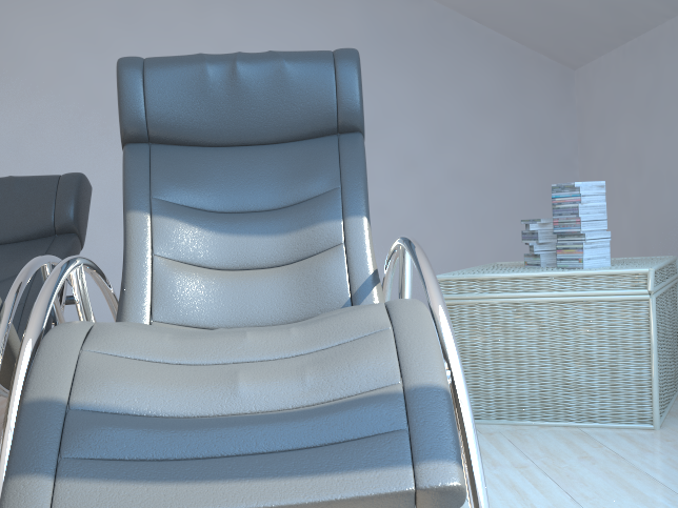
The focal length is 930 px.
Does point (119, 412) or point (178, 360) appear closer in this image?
point (119, 412)

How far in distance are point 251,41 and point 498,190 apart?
161 centimetres

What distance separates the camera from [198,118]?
2.81 meters

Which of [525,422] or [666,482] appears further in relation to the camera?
[525,422]

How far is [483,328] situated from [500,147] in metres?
2.38

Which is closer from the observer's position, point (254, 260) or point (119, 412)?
point (119, 412)

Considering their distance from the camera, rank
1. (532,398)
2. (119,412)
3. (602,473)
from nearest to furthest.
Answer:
(119,412) → (602,473) → (532,398)

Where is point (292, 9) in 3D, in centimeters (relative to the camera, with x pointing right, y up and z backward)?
(-25, 134, -521)

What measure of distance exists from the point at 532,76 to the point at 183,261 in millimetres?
3316

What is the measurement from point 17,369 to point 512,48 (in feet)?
13.7

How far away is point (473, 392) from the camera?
3147 millimetres

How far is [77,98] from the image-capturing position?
16.9ft

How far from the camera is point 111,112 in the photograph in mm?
5164

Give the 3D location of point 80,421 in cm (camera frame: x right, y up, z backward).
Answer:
(-39, -25, -141)

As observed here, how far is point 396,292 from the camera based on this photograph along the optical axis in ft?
17.4

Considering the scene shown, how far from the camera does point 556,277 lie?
9.84 feet

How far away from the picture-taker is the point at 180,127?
2.80m

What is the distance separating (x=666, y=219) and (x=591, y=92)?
1.17 meters

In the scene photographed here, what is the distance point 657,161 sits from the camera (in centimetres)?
422

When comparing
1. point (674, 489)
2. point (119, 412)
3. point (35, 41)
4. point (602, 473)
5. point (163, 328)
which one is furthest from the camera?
point (35, 41)

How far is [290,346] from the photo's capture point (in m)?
1.65

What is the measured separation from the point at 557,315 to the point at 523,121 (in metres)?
2.51

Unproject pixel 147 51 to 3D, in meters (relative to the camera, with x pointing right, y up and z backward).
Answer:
(-1.03, 1.10, -5.17)
